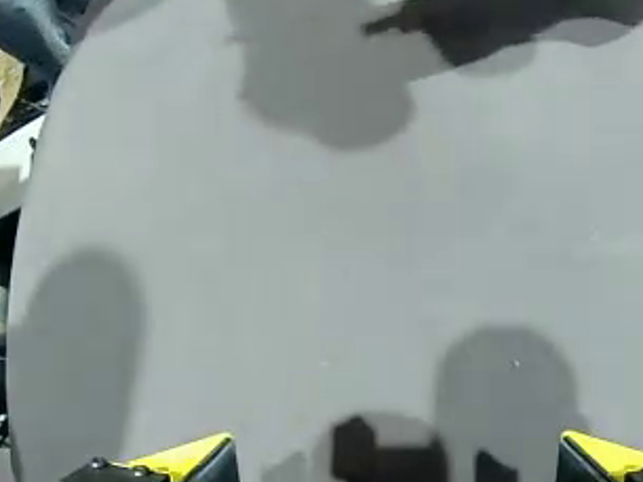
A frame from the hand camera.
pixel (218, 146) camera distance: 30.2 cm
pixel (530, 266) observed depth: 22.0 cm
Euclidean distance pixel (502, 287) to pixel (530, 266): 2.0 cm
